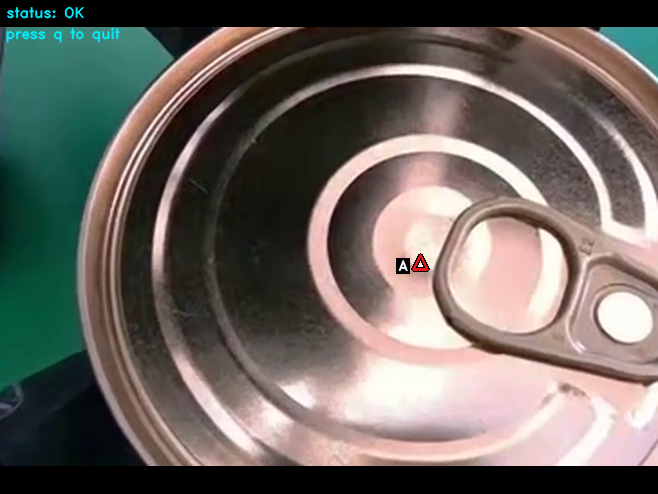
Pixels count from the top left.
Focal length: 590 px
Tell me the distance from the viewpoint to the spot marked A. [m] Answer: The camera is 0.087 m from the spot marked A.
